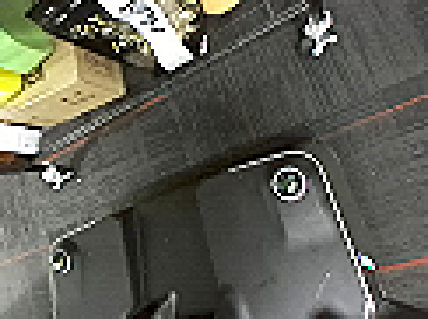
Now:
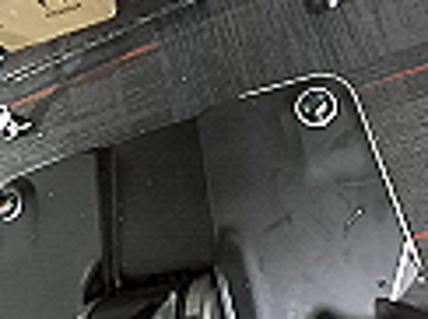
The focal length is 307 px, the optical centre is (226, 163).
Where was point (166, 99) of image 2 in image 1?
[180, 144]
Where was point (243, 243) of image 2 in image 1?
[239, 298]
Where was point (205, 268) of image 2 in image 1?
[209, 315]
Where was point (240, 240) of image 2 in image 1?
[236, 295]
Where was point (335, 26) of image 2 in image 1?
[324, 67]
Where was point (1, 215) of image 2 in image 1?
[56, 270]
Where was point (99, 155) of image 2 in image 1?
[124, 220]
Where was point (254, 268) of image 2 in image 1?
[248, 318]
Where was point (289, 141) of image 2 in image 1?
[270, 212]
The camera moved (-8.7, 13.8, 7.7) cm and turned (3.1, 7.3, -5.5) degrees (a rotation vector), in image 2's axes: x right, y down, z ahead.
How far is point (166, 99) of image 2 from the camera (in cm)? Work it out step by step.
Same point in image 1: (180, 144)
Lens distortion: small
Without the rotation = (180, 144) rotated by (-3.1, -7.3, 5.5) degrees = (141, 154)
Shift in y = 154 - 99 = 55 px
Pixels from centre = 154 - 163 = -9 px
Depth = (focal length * move down - pixels from centre * move ahead) / shift = (307 * 13.8 - (-9) * 7.7) / 55 = (4236.6 - (-69.3)) / 55 = 4305.9 / 55 = 78.3 cm
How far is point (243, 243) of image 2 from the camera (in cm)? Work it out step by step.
Same point in image 1: (239, 298)
Lens distortion: small
Without the rotation = (239, 298) rotated by (-3.1, -7.3, 5.5) degrees = (185, 318)
Shift in y = 318 - 243 = 75 px
Pixels from centre = 318 - 163 = 155 px
Depth = (focal length * move down - pixels from centre * move ahead) / shift = (307 * 13.8 - 155 * 7.7) / 75 = (4236.6 - 1193.5) / 75 = 3043.1 / 75 = 40.6 cm
